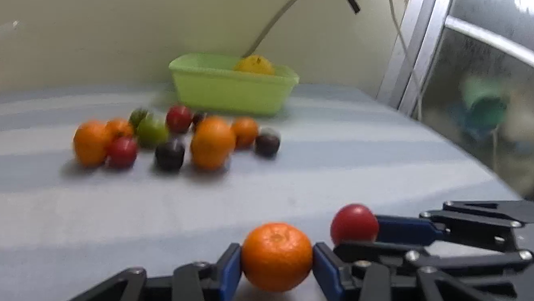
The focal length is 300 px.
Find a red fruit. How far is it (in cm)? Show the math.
Position in the image: (354, 224)
Endpoints: (330, 226), (377, 220)
Size in pixels = sqrt((377 - 330)^2 + (226 - 220)^2) = 47 px
True size ≈ 2.9 cm
Distance from the camera = focal length * true size / size in pixels = 300 * 2.9 / 47 = 18.5 cm
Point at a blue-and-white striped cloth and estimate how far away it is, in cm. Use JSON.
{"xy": [315, 162], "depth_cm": 31.3}
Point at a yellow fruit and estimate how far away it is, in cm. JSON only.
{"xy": [255, 65], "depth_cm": 43.8}
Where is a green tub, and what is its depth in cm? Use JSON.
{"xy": [231, 89], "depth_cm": 35.6}
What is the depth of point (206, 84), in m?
0.348
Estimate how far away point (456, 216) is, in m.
0.165
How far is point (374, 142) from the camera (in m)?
0.403
